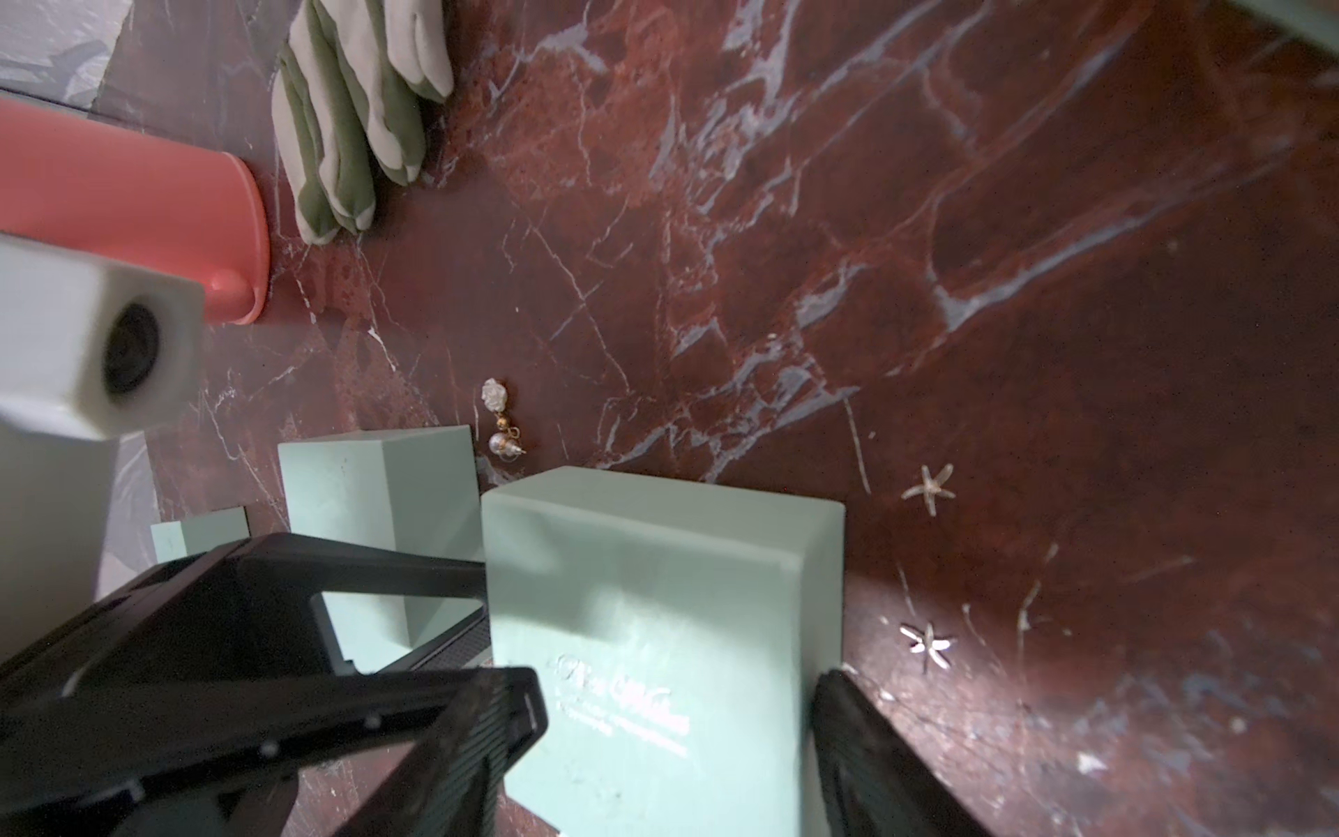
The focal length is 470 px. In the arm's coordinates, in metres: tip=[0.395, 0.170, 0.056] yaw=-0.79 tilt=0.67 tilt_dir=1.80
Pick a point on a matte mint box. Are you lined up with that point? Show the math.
Matte mint box: at (651, 579)
Going straight down, the gripper lands at: (680, 666)
Gap right in the image ~ -0.008 m
Gap up in the image ~ 0.018 m
Image right, in the arm's axes = (cos(yaw), sin(yaw)) = (cos(-0.79), sin(-0.79)) = (0.704, -0.710)
Image up, in the arm's axes = (-sin(yaw), cos(yaw)) = (0.710, 0.704)
Move = gap right * image right + gap up * image up = -0.008 * (0.704, -0.710) + 0.018 * (0.710, 0.704) = (0.007, 0.018) m
Goal = tip + move = (0.395, 0.170) + (0.007, 0.018) = (0.402, 0.188) m
Length of the move = sqrt(0.007**2 + 0.018**2) = 0.019 m
Lined up (within 0.02 m)? 0.019 < 0.02, so yes
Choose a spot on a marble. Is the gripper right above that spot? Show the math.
Marble: at (1013, 218)
Going straight down, the gripper lands at: (680, 666)
Gap right in the image ~ 0.052 m
Gap up in the image ~ 0.088 m
Image right, in the arm's axes = (cos(yaw), sin(yaw)) = (cos(-0.79), sin(-0.79)) = (0.704, -0.710)
Image up, in the arm's axes = (-sin(yaw), cos(yaw)) = (0.710, 0.704)
Move = gap right * image right + gap up * image up = 0.052 * (0.704, -0.710) + 0.088 * (0.710, 0.704) = (0.099, 0.025) m
Goal = tip + move = (0.395, 0.170) + (0.099, 0.025) = (0.494, 0.195) m
Length of the move = sqrt(0.099**2 + 0.025**2) = 0.102 m
Lined up (within 0.02 m)? 0.102 >= 0.02, so no
